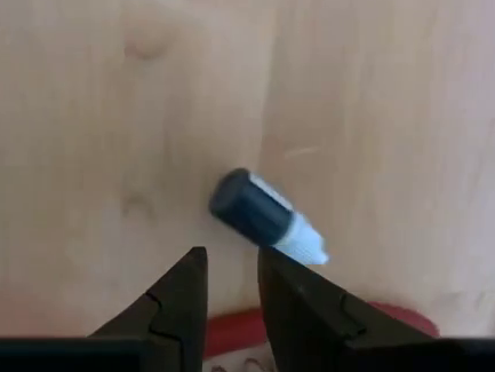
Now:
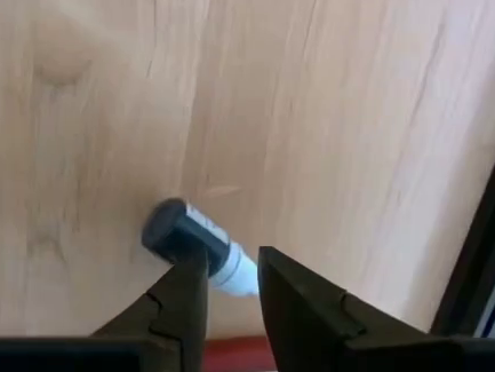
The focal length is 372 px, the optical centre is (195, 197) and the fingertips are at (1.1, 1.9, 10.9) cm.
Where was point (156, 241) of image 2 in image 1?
[221, 208]
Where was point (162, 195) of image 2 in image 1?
[242, 158]
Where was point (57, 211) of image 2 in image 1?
[147, 176]
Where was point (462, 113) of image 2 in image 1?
out of view
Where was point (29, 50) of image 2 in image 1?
[121, 33]
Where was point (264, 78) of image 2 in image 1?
[342, 38]
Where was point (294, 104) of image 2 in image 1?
[374, 62]
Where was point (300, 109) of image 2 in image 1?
[380, 66]
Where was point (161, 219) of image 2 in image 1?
[228, 187]
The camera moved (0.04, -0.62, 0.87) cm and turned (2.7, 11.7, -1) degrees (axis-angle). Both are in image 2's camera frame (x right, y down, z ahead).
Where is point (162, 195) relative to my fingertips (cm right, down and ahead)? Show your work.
Same point in image 1: (242, 158)
Lens distortion: small
Without the rotation = (242, 158) rotated by (-2.7, -11.7, 1) degrees = (166, 176)
Shift in y = 176 - 195 = -19 px
Pixels from centre = 176 - 197 = -21 px
Depth = (focal length * move down - pixels from centre * move ahead) / shift = (372 * (-0.62) - (-21) * 0.87) / (-19) = (-230.64 - (-18.27)) / (-19) = -212.37 / (-19) = 11.2 cm
Right of the camera = (x - centre x) * depth / focal length = (162 - 195) * 11.2 / 372 = -1.0 cm
Down from the camera = (y - centre y) * depth / focal length = (195 - 197) * 11.2 / 372 = -0.1 cm
Offset = (right, down, depth) - fingertips = (-1.0, -0.1, 11.2) - (1.1, 1.9, 10.9) = (-2.1, -2.0, 0.3) cm
Would closing now pinch that exact spot? maybe
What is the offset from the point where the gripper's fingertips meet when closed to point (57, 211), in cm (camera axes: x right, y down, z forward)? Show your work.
Same point in image 1: (147, 176)
Lens distortion: small
Without the rotation = (147, 176) rotated by (-2.7, -11.7, 1) degrees = (67, 191)
Shift in y = 191 - 211 = -20 px
Pixels from centre = 191 - 197 = -6 px
Depth = (focal length * move down - pixels from centre * move ahead) / shift = (372 * (-0.62) - (-6) * 0.87) / (-20) = (-230.64 - (-5.22)) / (-20) = -225.42 / (-20) = 11.3 cm
Right of the camera = (x - centre x) * depth / focal length = (57 - 195) * 11.3 / 372 = -4.2 cm
Down from the camera = (y - centre y) * depth / focal length = (211 - 197) * 11.3 / 372 = 0.4 cm
Offset = (right, down, depth) - fingertips = (-4.2, 0.4, 11.3) - (1.1, 1.9, 10.9) = (-5.3, -1.5, 0.4) cm
Would closing now pinch that exact spot? no
